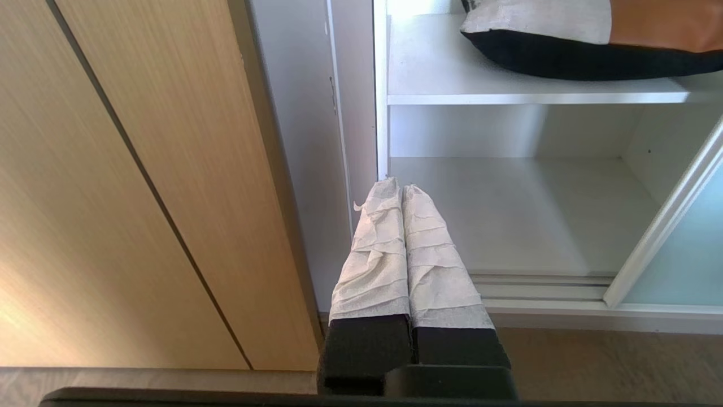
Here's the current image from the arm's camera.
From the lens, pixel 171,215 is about 49.7 cm away.
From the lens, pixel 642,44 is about 54.1 cm away.
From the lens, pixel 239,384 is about 82.4 cm away.
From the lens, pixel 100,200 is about 48.6 cm away.
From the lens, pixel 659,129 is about 103.0 cm away.
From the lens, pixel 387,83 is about 63.2 cm away.
